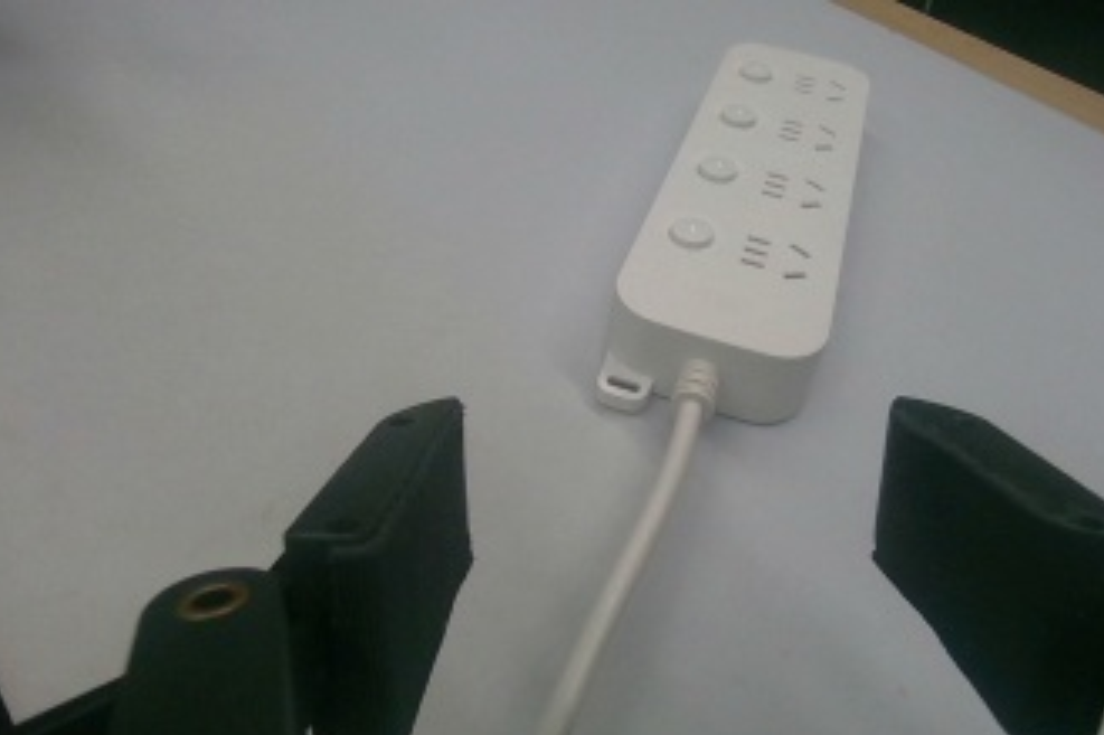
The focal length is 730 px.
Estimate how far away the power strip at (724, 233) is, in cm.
24.3
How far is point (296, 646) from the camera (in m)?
0.07
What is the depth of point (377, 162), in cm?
30.8
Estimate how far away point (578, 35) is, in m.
0.41
